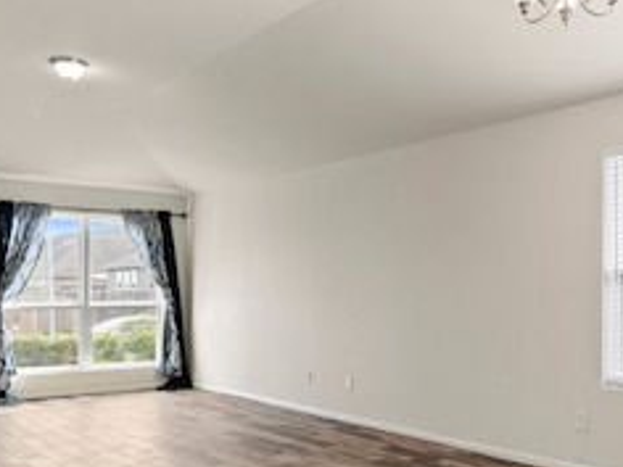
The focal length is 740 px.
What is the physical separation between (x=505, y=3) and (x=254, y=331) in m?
4.99

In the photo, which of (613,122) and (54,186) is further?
(54,186)

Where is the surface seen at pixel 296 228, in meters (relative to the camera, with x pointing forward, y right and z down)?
(7.45, -0.09, -0.03)

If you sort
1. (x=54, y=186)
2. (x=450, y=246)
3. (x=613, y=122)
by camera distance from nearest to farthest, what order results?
(x=613, y=122), (x=450, y=246), (x=54, y=186)

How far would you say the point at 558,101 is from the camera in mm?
4654

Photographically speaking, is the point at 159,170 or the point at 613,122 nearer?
the point at 613,122

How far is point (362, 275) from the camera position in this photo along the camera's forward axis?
6.49 m

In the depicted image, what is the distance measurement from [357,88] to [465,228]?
4.13ft

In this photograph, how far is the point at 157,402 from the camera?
26.4 feet

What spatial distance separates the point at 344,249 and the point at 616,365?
2.98 metres

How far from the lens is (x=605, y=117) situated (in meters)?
4.44

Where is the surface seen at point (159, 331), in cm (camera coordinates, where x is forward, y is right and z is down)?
(933, -176, 122)

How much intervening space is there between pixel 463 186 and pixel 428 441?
197cm

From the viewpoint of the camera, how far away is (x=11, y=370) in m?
8.30

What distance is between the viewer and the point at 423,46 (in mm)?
4559

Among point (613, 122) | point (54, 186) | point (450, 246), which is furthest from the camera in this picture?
point (54, 186)

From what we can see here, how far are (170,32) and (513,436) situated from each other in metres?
3.48

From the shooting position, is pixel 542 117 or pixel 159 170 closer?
pixel 542 117

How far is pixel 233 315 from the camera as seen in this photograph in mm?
8485

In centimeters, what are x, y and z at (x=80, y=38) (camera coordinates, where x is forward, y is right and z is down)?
(527, -144, -124)

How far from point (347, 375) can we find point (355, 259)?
1.04 m

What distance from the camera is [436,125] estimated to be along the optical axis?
5520 millimetres

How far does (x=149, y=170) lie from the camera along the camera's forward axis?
8.85 metres
